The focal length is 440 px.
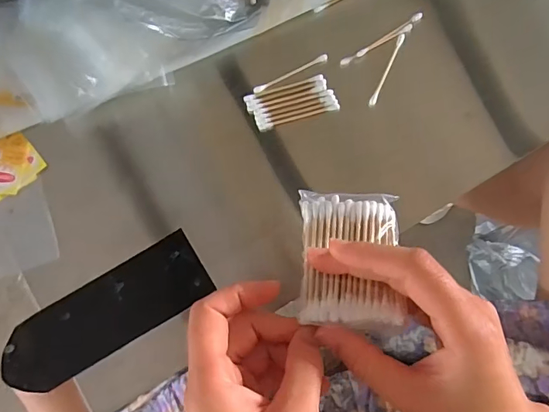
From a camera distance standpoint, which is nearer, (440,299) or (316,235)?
(440,299)

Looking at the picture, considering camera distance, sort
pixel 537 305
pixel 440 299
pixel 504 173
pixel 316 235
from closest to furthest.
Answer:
pixel 440 299 → pixel 316 235 → pixel 537 305 → pixel 504 173

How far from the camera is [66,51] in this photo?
367 mm

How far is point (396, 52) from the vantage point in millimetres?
384

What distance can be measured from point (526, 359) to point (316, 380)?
8.30 inches

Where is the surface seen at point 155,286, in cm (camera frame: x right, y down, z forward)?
(-9.9, 6.7, 36.5)

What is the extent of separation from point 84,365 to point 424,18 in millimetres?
419

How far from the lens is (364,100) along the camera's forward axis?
0.382 meters

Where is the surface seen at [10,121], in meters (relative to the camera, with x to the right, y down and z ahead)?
(-0.227, -0.072, 0.384)

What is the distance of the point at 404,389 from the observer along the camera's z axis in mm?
217

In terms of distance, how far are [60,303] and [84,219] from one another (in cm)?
7.5

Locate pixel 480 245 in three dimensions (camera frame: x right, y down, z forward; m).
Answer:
(0.296, 0.057, 0.617)

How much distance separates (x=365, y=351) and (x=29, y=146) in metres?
0.333

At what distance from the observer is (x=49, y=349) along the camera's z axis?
0.360 metres

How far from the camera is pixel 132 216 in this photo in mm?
426

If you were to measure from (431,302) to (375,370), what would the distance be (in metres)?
0.047

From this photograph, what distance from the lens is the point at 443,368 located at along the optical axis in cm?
20.7

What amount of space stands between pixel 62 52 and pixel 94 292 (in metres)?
0.201

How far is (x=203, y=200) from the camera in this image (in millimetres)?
452

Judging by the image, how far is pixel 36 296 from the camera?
14.56 inches

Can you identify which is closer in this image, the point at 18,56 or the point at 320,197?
the point at 320,197

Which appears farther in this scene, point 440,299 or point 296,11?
point 296,11

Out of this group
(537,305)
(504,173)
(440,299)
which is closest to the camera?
(440,299)
